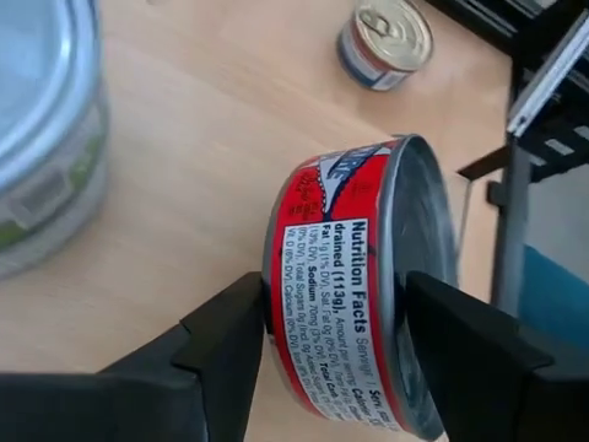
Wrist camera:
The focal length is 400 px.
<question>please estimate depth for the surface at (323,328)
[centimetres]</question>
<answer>Its depth is about 9.4cm.</answer>
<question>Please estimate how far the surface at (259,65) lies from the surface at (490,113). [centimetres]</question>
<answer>Approximately 29.5cm.</answer>
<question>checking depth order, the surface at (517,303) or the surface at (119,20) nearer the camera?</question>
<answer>The surface at (119,20), by the look of it.</answer>
